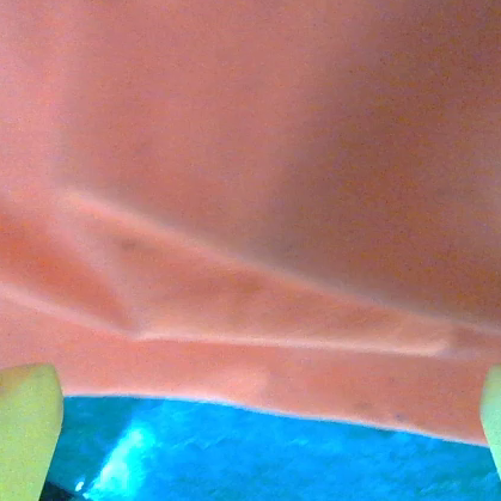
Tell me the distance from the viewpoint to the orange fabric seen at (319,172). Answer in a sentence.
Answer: It's roughly 4.3 in from the lens.
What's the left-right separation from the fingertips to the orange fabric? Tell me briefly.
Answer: Should be 0.4 in to the right.
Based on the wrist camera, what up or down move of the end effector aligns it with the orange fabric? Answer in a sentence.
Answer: Move 1.3 in up.
